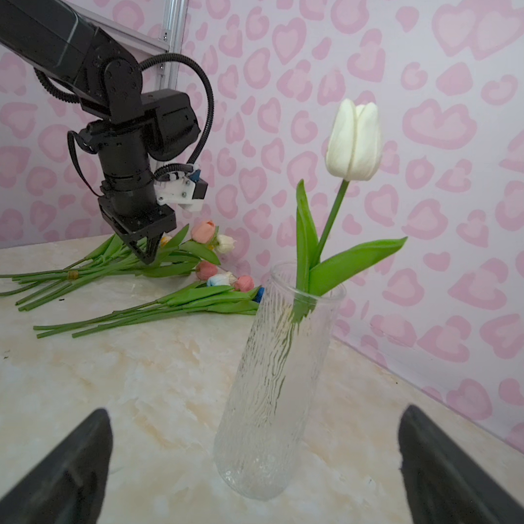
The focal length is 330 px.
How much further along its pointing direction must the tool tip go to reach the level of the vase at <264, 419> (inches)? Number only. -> 5
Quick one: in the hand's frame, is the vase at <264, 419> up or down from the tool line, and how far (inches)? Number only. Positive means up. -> -7
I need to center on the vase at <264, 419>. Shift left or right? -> right
